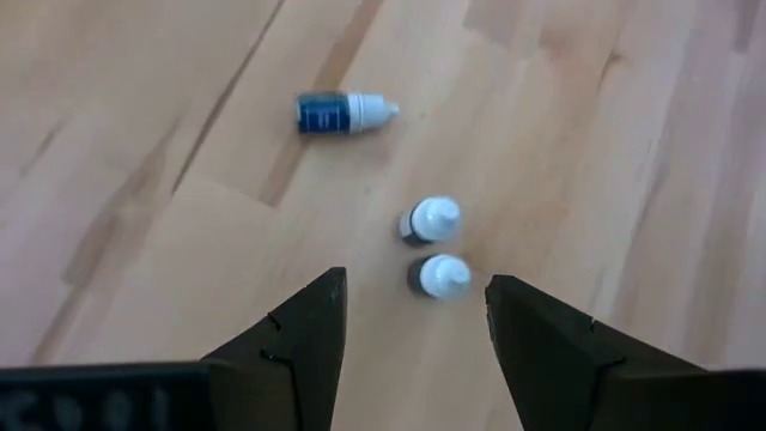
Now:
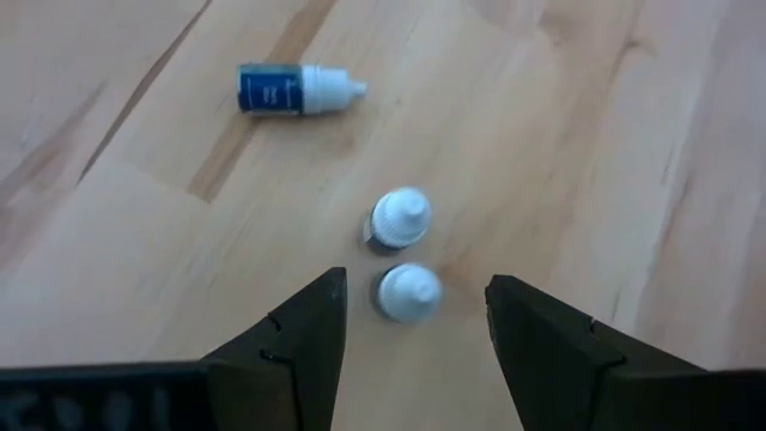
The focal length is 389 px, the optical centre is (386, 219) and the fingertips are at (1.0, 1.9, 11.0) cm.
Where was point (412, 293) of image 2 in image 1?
[450, 277]
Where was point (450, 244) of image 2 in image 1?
[470, 235]
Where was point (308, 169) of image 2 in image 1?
[353, 178]
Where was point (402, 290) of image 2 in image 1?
[442, 274]
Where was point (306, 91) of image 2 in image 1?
[352, 116]
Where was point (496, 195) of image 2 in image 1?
[505, 193]
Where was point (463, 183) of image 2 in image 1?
[479, 185]
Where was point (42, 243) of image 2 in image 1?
[148, 247]
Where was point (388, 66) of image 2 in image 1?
[414, 86]
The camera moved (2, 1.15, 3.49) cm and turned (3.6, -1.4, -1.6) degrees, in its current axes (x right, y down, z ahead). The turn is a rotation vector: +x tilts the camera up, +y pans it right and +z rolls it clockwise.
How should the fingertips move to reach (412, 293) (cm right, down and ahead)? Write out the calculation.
In image 1: (450, 277)
Lens distortion: small
Without the rotation = (450, 277) rotated by (-3.6, 1.4, 1.6) degrees = (459, 304)
Shift in x = 459 − 412 = 47 px
Pixels from centre = 459 − 386 = 73 px
Depth = (focal length × move right − pixels from centre × move ahead) / shift = (389 × 2 − 73 × 3.49) / 47 = (778 − 254.77) / 47 = 523.23 / 47 = 11.1 cm
Right of the camera = (x − centre x) × depth / focal length = (412 − 386) × 11.1 / 389 = 0.7 cm
Down from the camera = (y − centre y) × depth / focal length = (293 − 219) × 11.1 / 389 = 2.1 cm
From the fingertips = (right, down, depth) − fingertips = (0.7, 2.1, 11.1) − (1.0, 1.9, 11.0) = (-0.3, 0.2, 0.1) cm
Between the fingers? yes
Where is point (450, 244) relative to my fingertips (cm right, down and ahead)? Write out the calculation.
In image 1: (470, 235)
Lens distortion: small
Without the rotation = (470, 235) rotated by (-3.6, 1.4, 1.6) degrees = (480, 262)
Shift in x = 480 − 450 = 30 px
Pixels from centre = 480 − 386 = 94 px
Depth = (focal length × move right − pixels from centre × move ahead) / shift = (389 × 2 − 94 × 3.49) / 30 = (778 − 328.06) / 30 = 449.94 / 30 = 15.0 cm
Right of the camera = (x − centre x) × depth / focal length = (450 − 386) × 15.0 / 389 = 2.5 cm
Down from the camera = (y − centre y) × depth / focal length = (244 − 219) × 15.0 / 389 = 1.0 cm
From the fingertips = (right, down, depth) − fingertips = (2.5, 1.0, 15.0) − (1.0, 1.9, 11.0) = (1.5, -0.9, 4.0) cm
Between the fingers? no
